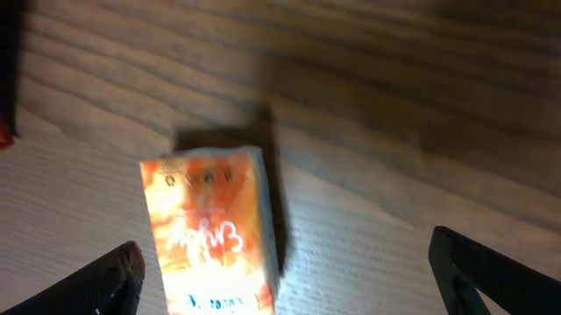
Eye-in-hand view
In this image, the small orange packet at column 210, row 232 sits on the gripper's left.
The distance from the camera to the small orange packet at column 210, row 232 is 11.7 cm.
